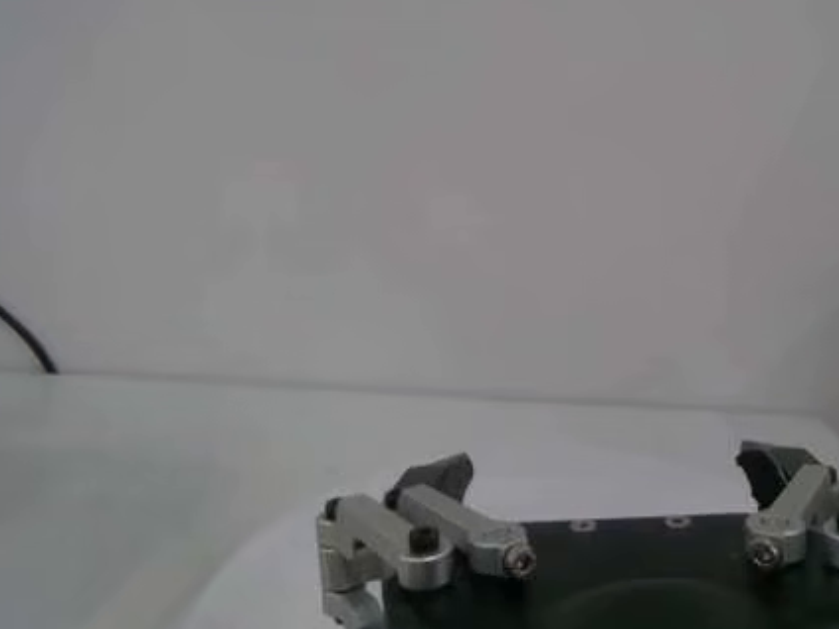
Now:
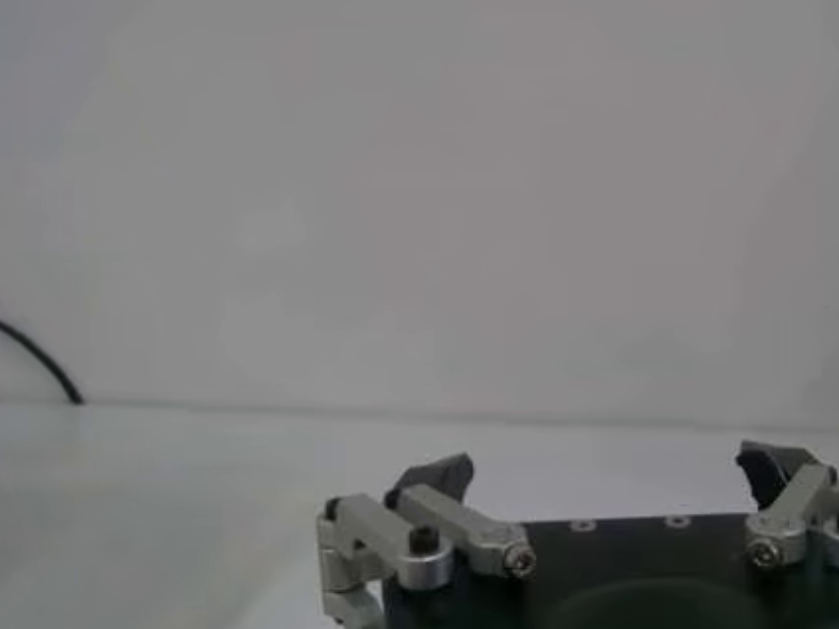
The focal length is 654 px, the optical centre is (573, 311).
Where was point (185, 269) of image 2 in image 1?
[162, 242]
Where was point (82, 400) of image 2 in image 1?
[55, 369]
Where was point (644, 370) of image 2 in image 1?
[613, 351]
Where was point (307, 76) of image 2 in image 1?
[288, 53]
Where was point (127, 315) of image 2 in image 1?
[103, 286]
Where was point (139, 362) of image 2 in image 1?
[114, 333]
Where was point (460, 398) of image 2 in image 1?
[433, 374]
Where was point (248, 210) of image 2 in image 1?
[226, 185]
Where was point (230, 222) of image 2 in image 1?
[208, 196]
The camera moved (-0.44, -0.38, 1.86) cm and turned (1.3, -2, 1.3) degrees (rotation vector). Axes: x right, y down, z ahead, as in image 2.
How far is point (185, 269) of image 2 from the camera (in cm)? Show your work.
Same point in image 1: (162, 242)
Lens distortion: small
Without the rotation = (162, 242) rotated by (-1.3, 2, -1.3) degrees = (193, 267)
Parallax in x = 193 - 185 = 8 px, too small to triangulate
Estimated depth: about 58.0 cm
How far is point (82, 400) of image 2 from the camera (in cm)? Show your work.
Same point in image 1: (55, 369)
Lens distortion: small
Without the rotation = (55, 369) rotated by (-1.3, 2, -1.3) degrees = (92, 393)
Parallax in x = 92 - 82 = 10 px
Pixels from centre = 92 - 573 = -481 px
Depth = (focal length * move right - pixels from centre * move ahead) / parallax = (654 * (-0.44) - (-481) * 1.86) / 10 = (-287.76 - (-894.66)) / 10 = 606.9 / 10 = 60.7 cm
